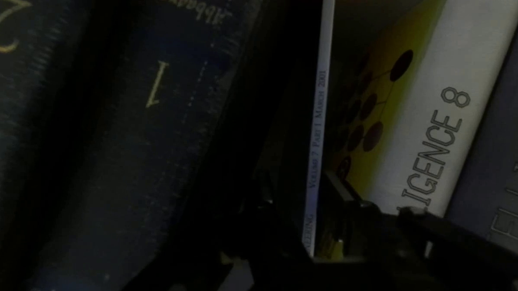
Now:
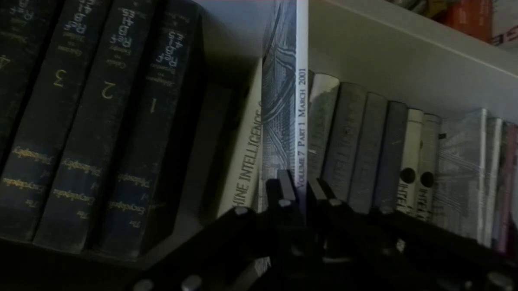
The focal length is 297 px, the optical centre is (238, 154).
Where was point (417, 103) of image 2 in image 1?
out of view
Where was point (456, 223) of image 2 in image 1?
out of view
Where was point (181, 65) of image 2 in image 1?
out of view
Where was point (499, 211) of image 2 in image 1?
out of view
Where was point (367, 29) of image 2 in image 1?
out of view
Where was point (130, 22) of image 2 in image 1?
out of view
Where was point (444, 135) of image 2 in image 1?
out of view
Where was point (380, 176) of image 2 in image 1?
out of view
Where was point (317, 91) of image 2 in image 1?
out of view
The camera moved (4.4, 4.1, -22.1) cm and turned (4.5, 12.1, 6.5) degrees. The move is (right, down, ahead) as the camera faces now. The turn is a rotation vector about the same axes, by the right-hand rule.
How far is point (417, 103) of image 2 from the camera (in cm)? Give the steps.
In image 1: out of view, so can't triangulate
Depth ≈ 42.5 cm
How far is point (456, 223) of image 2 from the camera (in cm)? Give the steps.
In image 1: out of view, so can't triangulate
Depth ≈ 39.8 cm
